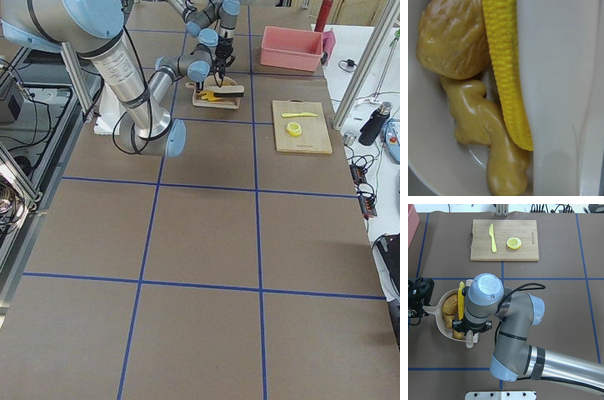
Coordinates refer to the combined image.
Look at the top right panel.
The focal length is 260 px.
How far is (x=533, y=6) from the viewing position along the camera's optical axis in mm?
124

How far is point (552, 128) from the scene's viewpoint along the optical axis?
0.128 meters

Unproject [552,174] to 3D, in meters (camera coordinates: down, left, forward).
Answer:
(0.039, -0.024, 0.129)

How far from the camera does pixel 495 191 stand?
20.2 centimetres

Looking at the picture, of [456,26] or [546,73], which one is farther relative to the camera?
[456,26]

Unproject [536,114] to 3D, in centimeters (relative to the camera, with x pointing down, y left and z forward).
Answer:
(0.8, -1.6, 13.1)

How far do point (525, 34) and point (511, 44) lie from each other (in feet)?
0.082

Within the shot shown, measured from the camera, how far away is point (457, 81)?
0.688ft

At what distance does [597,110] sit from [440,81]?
0.140 m

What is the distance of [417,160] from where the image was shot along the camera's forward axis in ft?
0.686

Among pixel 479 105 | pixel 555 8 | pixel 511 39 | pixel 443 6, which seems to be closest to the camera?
pixel 555 8

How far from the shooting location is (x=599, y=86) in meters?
0.202

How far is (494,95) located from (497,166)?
0.063m

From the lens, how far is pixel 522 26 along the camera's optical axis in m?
0.130

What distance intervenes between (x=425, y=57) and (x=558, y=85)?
0.370 ft

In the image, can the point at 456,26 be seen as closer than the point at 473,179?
Yes

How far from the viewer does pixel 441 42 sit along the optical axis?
18.7 centimetres

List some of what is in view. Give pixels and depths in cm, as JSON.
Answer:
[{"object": "knobbly tan toy ginger root", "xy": [489, 135], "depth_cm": 20.3}]
